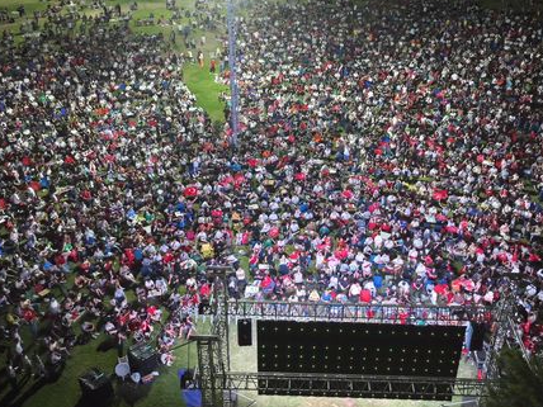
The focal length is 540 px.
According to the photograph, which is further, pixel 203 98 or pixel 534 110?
pixel 203 98

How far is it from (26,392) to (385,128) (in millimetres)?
27191

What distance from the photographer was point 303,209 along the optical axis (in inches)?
1113

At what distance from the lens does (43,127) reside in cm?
3851

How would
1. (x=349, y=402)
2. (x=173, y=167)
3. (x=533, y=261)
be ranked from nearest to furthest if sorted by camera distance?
(x=349, y=402) → (x=533, y=261) → (x=173, y=167)

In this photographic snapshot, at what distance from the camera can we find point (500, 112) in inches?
1500

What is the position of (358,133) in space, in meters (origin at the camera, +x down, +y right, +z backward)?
(-4.85, 6.05, -37.56)

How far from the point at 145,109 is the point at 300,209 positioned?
63.0ft

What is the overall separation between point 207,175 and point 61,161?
9680 millimetres

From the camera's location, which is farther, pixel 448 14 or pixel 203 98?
pixel 448 14

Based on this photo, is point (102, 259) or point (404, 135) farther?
point (404, 135)

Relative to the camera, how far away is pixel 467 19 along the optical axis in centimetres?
5894

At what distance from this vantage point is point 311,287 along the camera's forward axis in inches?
923

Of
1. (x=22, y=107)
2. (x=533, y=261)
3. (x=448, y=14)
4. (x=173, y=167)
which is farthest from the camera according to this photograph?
(x=448, y=14)

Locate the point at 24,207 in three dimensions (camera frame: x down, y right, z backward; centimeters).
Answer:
(20, -1338, -2996)

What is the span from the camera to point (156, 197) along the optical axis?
30112mm

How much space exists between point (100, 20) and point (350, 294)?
5574 centimetres

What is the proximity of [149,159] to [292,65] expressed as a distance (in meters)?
20.7

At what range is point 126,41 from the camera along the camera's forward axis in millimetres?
58178

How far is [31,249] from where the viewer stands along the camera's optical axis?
85.7 ft

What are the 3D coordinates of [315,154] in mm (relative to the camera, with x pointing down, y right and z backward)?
(-3203, 2844, -35050)

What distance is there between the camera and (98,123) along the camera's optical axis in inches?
1556

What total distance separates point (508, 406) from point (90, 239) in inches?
788
